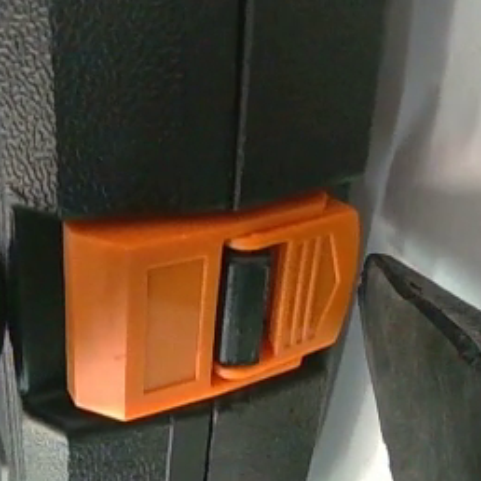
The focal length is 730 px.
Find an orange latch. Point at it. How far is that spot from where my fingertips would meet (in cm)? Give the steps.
Where the fingertips would meet: pixel (181, 268), depth ~ 14.9 cm
Orange latch: pixel (140, 278), depth ~ 11.9 cm
Forward = object depth - fingertip depth = 11.9 - 14.9 = -3.0 cm
Right of the fingertips ~ -0.6 cm
Down from the fingertips ~ -0.2 cm
Distance = sqrt(forward**2 + right**2 + down**2) = sqrt((-3.0)**2 + (-0.6)**2 + (-0.2)**2) = 3.1 cm
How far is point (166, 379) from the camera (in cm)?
13.0
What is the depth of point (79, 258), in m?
0.120
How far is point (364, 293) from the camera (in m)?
0.146
